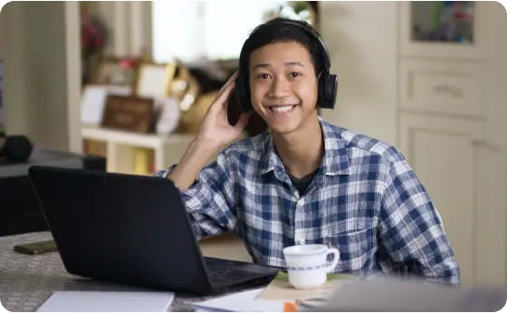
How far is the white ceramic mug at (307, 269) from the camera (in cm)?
266.7
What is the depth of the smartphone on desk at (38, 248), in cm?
310.7
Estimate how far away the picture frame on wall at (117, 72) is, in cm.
803.0
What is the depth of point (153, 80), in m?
7.464
